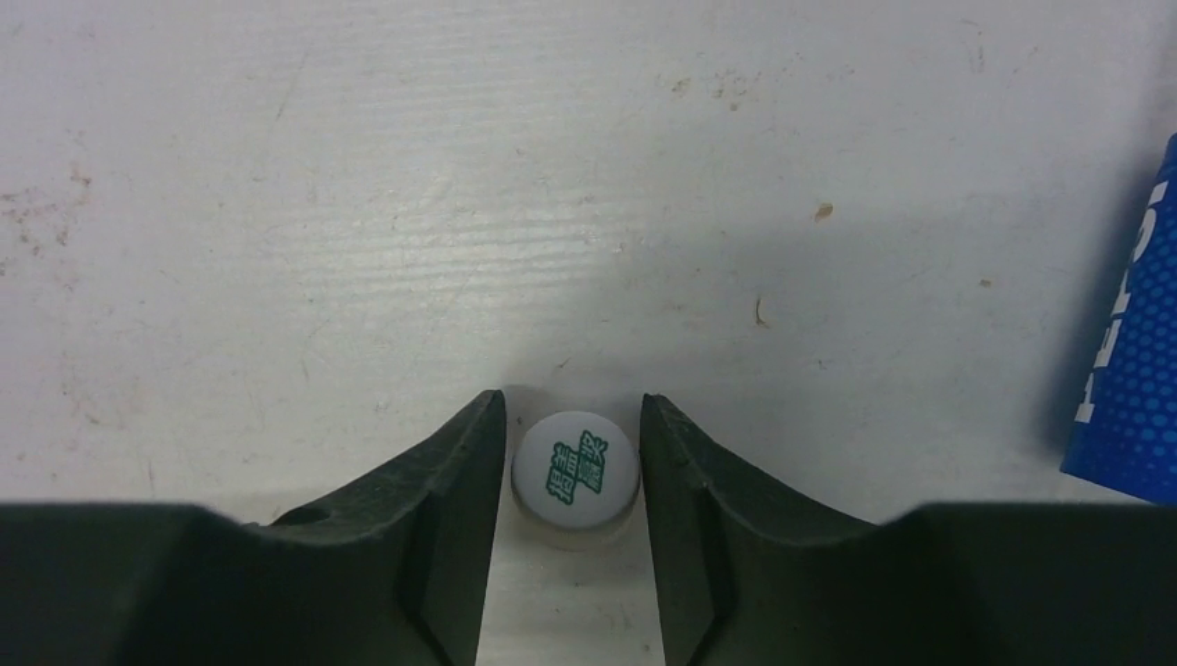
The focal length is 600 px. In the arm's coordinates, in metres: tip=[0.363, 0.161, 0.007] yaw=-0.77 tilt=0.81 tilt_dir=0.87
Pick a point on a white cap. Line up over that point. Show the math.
White cap: pixel (573, 465)
Where the gripper would land: (571, 406)
Gap right in the picture ≈ 0.002 m
Gap up in the picture ≈ -0.012 m
Picture right, in the arm's axes = (cos(yaw), sin(yaw)) = (cos(-0.77), sin(-0.77)) = (0.718, -0.696)
Picture up, in the arm's axes = (-sin(yaw), cos(yaw)) = (0.696, 0.718)
Move = gap right × picture right + gap up × picture up = 0.002 × (0.718, -0.696) + (-0.012) × (0.696, 0.718) = (-0.007, -0.010) m
Target = tip + move = (0.363, 0.161) + (-0.007, -0.010) = (0.356, 0.151) m
Length of the move = √((-0.007)² + (-0.010)²) = 0.012 m
Lined up before moving (within 0.02 m)? 0.012 < 0.02, so yes
